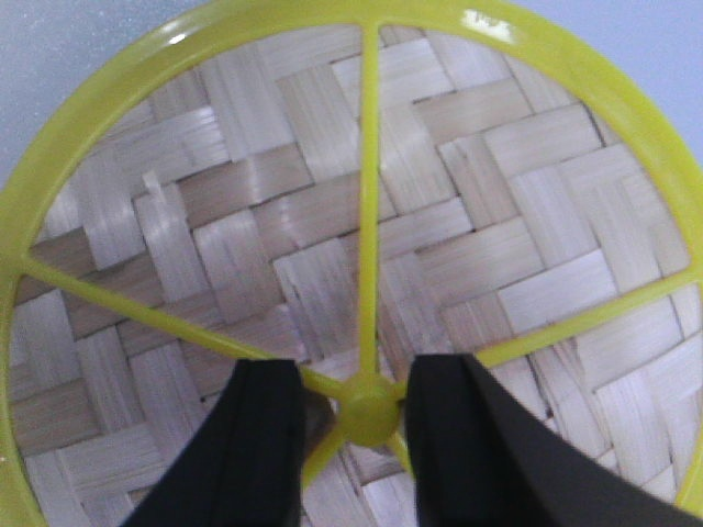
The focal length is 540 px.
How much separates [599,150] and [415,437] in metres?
0.093

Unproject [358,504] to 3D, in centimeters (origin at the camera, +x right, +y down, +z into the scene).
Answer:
(0.3, 6.2, 13.4)

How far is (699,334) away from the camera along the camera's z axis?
0.150 m

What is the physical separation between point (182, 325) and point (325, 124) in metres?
0.062

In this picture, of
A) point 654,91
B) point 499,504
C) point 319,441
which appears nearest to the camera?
point 499,504

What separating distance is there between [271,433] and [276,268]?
0.164ft

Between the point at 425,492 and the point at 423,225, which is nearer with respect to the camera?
the point at 425,492

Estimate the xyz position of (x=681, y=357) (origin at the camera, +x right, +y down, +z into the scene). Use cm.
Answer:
(9.1, 2.9, 14.9)

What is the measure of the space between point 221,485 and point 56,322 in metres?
0.087

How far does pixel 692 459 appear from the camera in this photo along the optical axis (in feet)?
0.501

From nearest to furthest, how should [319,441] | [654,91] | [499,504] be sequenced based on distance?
1. [499,504]
2. [319,441]
3. [654,91]

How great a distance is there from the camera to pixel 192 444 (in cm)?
8.9

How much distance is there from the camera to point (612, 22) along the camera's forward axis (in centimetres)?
17.0

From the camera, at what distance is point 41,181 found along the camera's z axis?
14.3cm

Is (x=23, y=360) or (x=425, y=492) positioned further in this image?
(x=23, y=360)

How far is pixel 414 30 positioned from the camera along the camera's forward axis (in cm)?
14.5

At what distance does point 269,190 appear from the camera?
135 millimetres

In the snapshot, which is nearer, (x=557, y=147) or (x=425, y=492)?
(x=425, y=492)

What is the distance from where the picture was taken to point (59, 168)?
0.143 m

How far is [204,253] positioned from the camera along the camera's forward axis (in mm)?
135

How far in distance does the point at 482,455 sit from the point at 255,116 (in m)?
0.096

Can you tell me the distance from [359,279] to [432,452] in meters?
0.052

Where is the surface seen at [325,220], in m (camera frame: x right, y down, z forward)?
(-0.005, -0.008, 0.134)
